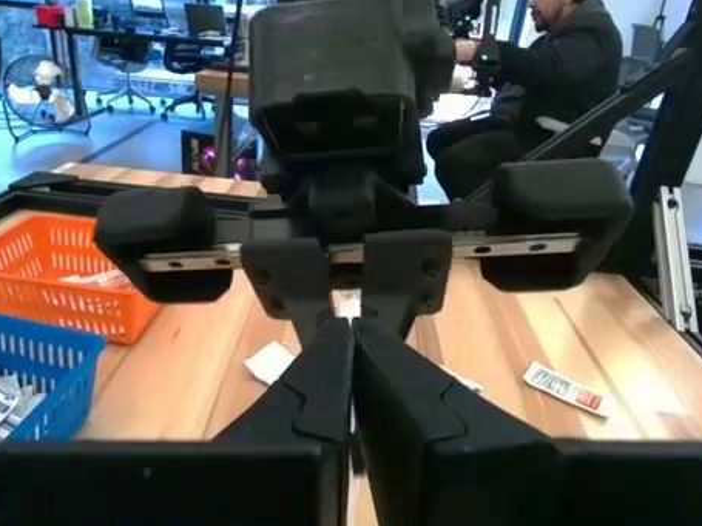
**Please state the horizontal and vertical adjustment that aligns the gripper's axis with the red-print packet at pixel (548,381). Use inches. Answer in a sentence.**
The alignment correction needed for the red-print packet at pixel (548,381) in the end effector's frame is 6.8 inches to the right and 6.5 inches down.

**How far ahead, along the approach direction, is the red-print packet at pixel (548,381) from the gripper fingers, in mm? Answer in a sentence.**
For the fingertips to be even with the red-print packet at pixel (548,381), the arm must advance 230 millimeters.

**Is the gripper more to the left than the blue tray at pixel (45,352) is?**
Nope.

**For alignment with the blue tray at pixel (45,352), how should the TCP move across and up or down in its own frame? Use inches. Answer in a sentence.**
The sideways and vertical offset from the gripper's axis to the blue tray at pixel (45,352) is 7.0 inches to the left and 4.3 inches down.

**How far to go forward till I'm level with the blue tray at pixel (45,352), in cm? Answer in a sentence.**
In the gripper's forward direction, the gap from the tips to the blue tray at pixel (45,352) measures 17.8 centimeters.

